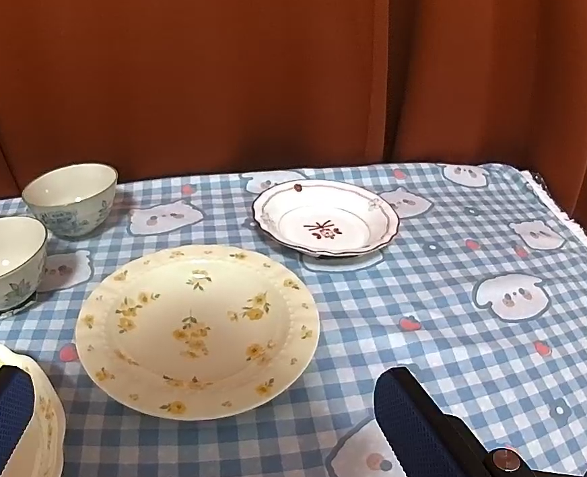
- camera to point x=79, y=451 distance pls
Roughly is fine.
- approximately 24 centimetres
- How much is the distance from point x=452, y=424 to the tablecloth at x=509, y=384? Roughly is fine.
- approximately 31 centimetres
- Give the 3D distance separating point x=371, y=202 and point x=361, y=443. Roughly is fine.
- approximately 32 centimetres
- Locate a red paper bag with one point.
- not in this picture
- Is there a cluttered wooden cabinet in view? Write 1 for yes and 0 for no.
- 0
